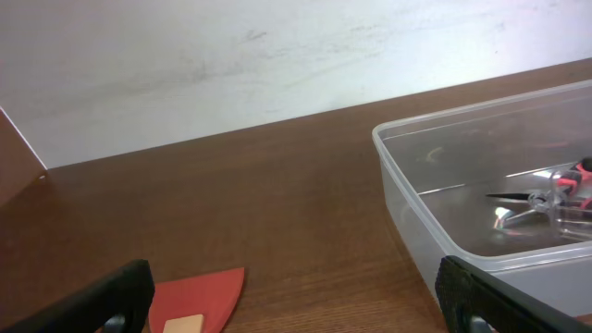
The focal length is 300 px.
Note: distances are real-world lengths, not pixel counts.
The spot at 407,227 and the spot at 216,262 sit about 205 millimetres from each other.
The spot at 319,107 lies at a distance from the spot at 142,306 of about 554 millimetres.
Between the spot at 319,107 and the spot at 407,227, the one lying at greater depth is the spot at 319,107.
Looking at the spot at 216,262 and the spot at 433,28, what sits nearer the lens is the spot at 216,262.
